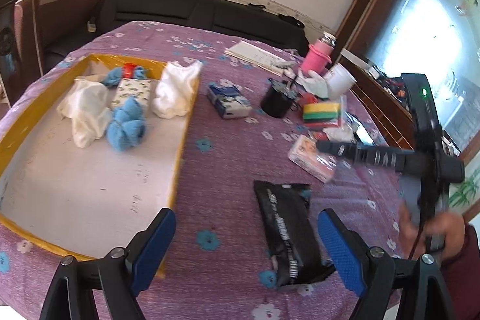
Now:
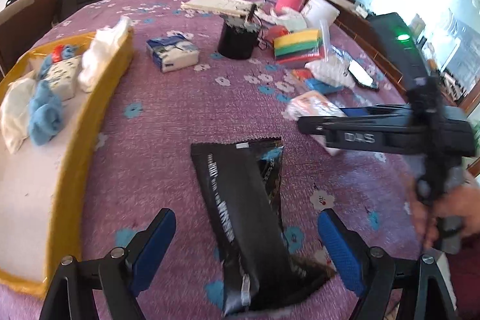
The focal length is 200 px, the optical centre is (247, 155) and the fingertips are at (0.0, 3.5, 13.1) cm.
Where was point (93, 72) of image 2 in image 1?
[172, 104]
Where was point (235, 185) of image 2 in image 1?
[288, 209]
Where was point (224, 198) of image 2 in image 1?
[282, 216]
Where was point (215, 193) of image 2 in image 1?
[274, 212]
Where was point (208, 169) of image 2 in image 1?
[269, 198]
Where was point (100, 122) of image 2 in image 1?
[182, 149]
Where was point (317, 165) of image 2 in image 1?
[328, 206]
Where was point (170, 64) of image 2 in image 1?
[230, 113]
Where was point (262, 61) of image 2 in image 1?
[293, 122]
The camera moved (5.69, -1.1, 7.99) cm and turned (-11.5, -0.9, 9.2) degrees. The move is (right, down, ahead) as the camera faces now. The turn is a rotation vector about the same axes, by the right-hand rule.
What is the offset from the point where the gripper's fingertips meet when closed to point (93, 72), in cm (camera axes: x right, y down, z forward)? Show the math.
In image 1: (172, 104)
Lens distortion: too large to triangulate
Estimated depth ≈ 16.1 cm
Right of the camera ≈ -17.2 cm
Down from the camera ≈ -9.3 cm
Offset = (right, down, depth) - fingertips = (-17.2, -9.3, 16.1) - (0.0, 3.5, 13.1) = (-17.2, -12.8, 3.0) cm
Between the fingers? no
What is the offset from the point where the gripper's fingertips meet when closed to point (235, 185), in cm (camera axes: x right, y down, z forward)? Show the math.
In image 1: (288, 209)
Lens distortion: small
With the camera's turn undone = (288, 209) rotated by (11.5, 0.9, -9.2) degrees = (295, 161)
Disparity in x = 295 - 235 = 60 px
Pixels from centre = 295 - 247 = 48 px
Depth = (focal length * move right - pixels from centre * move ahead) / disparity = (200 * 5.69 - 48 * 7.99) / 60 = (1138 - 383.52) / 60 = 754.48 / 60 = 12.6 cm
Right of the camera = (x - centre x) * depth / focal length = (235 - 247) * 12.6 / 200 = -0.8 cm
Down from the camera = (y - centre y) * depth / focal length = (185 - 155) * 12.6 / 200 = 1.9 cm
Offset = (right, down, depth) - fingertips = (-0.8, 1.9, 12.6) - (0.0, 3.5, 13.1) = (-0.8, -1.6, -0.5) cm
Between the fingers? maybe
